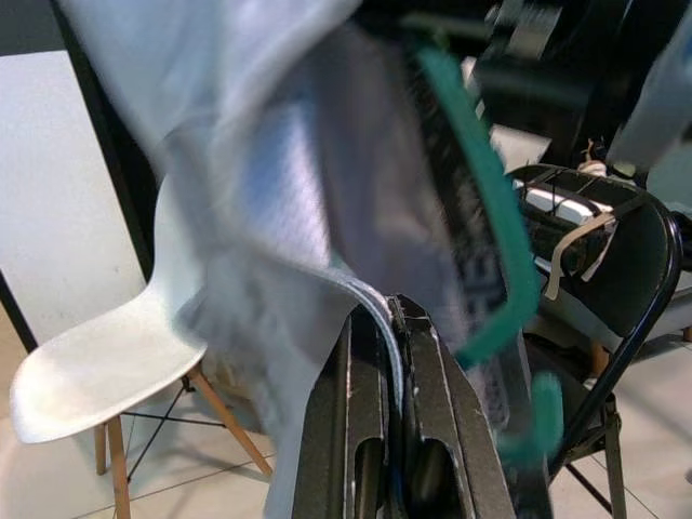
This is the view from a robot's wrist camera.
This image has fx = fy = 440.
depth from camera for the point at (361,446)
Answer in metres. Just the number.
0.066
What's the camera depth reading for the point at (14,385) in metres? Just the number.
0.831
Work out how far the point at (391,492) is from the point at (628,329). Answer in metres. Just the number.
0.698
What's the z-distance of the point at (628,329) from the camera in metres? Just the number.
0.636
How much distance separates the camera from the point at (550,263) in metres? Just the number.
0.712
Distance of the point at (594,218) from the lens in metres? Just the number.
0.688
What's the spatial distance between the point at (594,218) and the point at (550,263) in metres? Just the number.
0.094
